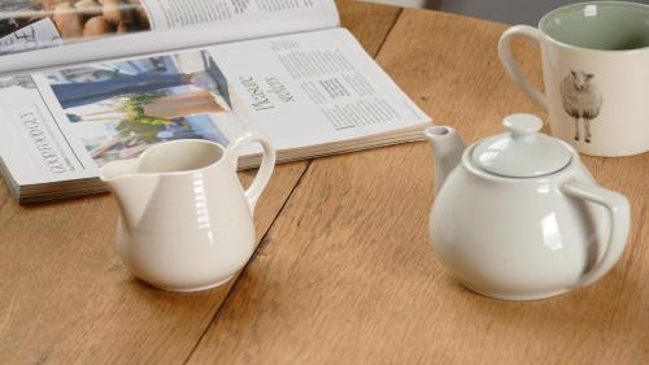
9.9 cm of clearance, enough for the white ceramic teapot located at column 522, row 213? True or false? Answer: False
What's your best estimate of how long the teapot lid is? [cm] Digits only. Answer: 8
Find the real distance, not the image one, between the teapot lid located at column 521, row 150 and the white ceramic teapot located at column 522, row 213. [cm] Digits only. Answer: 5
